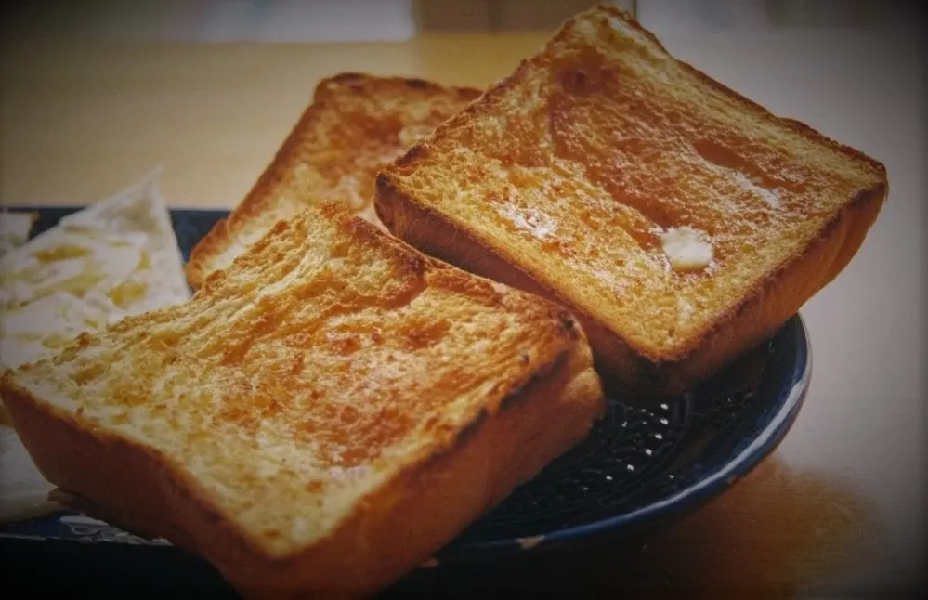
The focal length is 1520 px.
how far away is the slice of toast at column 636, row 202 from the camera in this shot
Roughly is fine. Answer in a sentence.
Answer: From where the picture was taken, the slice of toast at column 636, row 202 is about 38 centimeters away.
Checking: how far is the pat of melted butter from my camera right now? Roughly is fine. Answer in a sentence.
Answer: The pat of melted butter is at a depth of 37 centimeters.
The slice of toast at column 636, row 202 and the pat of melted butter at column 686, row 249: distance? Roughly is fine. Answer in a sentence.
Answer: The slice of toast at column 636, row 202 and the pat of melted butter at column 686, row 249 are 2 centimeters apart.
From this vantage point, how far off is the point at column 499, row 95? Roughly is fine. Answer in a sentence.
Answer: The distance from the camera to the point at column 499, row 95 comes out to 40 centimeters.
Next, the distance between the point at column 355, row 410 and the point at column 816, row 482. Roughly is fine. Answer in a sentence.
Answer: Going straight from the point at column 355, row 410 to the point at column 816, row 482 covers 12 centimeters.
